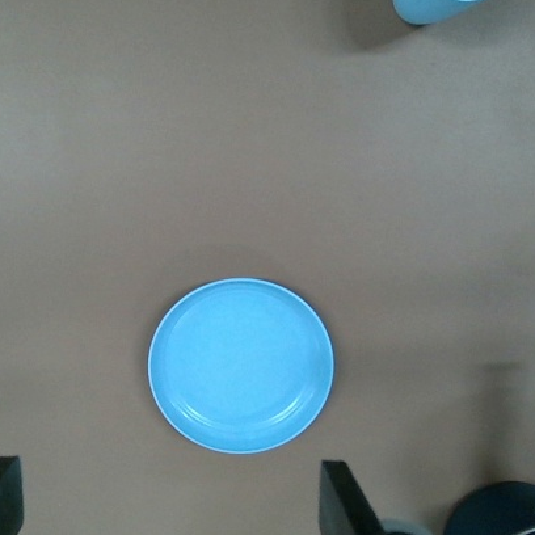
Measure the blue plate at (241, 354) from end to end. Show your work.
True span ≈ 20.0 cm
Endpoints: (148, 365), (333, 365)
Apparent span = 333 − 148 = 185 px
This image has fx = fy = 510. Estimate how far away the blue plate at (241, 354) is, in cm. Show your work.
Distance from the camera = focal length × true span ÷ apparent span = 510 × 20.0 ÷ 185 = 55.1 cm
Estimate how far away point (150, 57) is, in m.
0.50
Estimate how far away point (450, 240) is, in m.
0.54
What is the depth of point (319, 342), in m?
0.55
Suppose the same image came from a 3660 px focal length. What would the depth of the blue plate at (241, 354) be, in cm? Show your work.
Distance from the camera = focal length × true span ÷ apparent span = 3660 × 20.0 ÷ 185 = 395.7 cm
